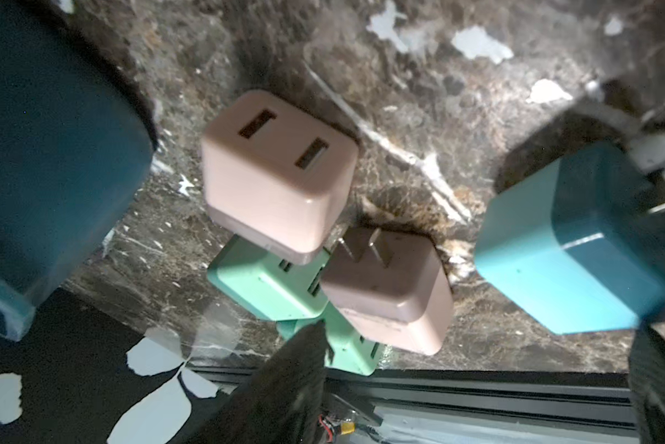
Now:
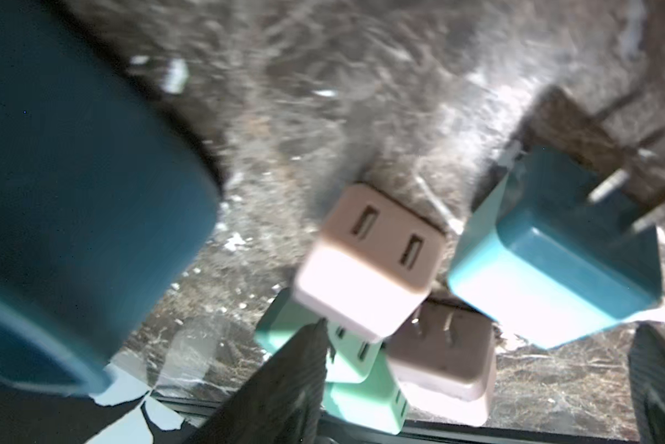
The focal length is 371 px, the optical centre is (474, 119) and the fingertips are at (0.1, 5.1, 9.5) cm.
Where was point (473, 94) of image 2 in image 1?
out of view
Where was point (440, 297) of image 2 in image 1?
[379, 222]
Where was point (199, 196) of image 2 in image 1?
[127, 133]
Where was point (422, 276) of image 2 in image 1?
[325, 181]
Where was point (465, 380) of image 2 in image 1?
[396, 298]
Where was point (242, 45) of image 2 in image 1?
out of view
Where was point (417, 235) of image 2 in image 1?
[322, 140]
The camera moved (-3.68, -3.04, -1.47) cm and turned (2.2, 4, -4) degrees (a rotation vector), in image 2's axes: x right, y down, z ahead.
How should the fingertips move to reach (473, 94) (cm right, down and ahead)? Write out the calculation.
Same point in image 1: out of view, so can't triangulate
Depth by eye: about 9.9 cm
Right of the camera = (x - centre x) * depth / focal length = (473 - 474) * 9.9 / 371 = 0.0 cm
Down from the camera = (y - centre y) * depth / focal length = (94 - 119) * 9.9 / 371 = -0.7 cm
Offset = (right, down, depth) - fingertips = (0.0, -0.7, 9.9) - (0.1, 5.1, 9.5) = (-0.1, -5.8, 0.4) cm
Between the fingers? no
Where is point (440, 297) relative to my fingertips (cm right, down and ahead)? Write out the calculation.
Same point in image 1: (379, 222)
Lens distortion: small
With the camera's turn undone = (379, 222) rotated by (-2.2, -4, 4) degrees = (342, 232)
Disparity in x = 342 - 440 = -98 px
Pixels from centre = 342 - 474 = -132 px
Depth = (focal length * move right - pixels from centre * move ahead) / disparity = (371 * (-3.68) - (-132) * (-1.47)) / (-98) = (-1365.28 - 194.04) / (-98) = -1559.32 / (-98) = 15.9 cm
Right of the camera: about -1.5 cm
Down from the camera: about 7.1 cm
Offset = (right, down, depth) - fingertips = (-1.5, 7.1, 15.9) - (0.1, 5.1, 9.5) = (-1.6, 2.0, 6.4) cm
Between the fingers? no
